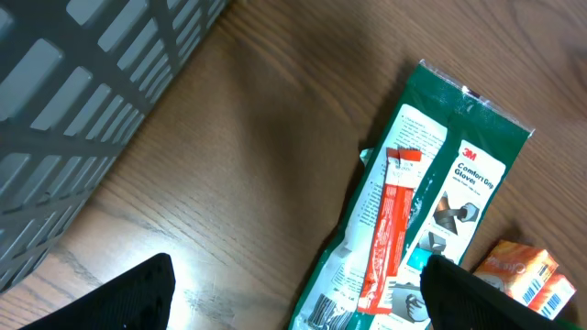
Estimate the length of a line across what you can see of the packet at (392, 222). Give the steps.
Physical size ~ 15.3 cm
Edges: (375, 313), (406, 150)
Size in the image = sqrt((406 - 375)**2 + (313 - 150)**2) = 166 px
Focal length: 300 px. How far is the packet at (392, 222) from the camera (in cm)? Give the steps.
Depth = focal length * physical size / size in the image = 300 * 15.3 / 166 = 27.7 cm
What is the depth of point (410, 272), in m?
0.281
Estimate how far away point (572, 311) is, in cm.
35.6
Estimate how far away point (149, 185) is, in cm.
26.0
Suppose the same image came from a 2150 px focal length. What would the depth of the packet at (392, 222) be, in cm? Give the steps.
Depth = focal length * physical size / size in the image = 2150 * 15.3 / 166 = 198.2 cm
